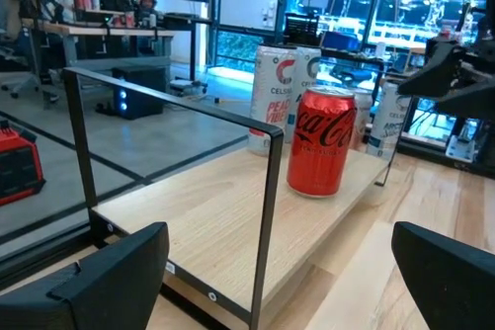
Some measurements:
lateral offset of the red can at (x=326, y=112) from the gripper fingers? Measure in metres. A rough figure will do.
Right: 0.07 metres.

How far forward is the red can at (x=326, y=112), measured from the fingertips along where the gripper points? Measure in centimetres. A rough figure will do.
~26 centimetres.

